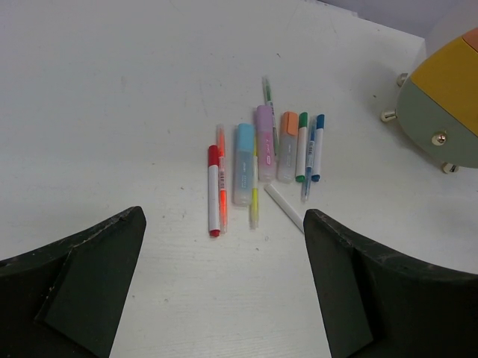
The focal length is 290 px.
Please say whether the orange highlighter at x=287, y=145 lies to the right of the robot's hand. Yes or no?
Yes.
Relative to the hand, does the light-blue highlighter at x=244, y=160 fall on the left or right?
Right.
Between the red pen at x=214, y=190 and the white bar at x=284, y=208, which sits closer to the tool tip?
The red pen.
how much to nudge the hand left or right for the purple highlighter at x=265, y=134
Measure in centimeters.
5.0 centimetres right.
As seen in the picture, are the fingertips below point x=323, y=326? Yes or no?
No.
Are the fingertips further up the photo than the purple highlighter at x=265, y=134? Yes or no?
No.
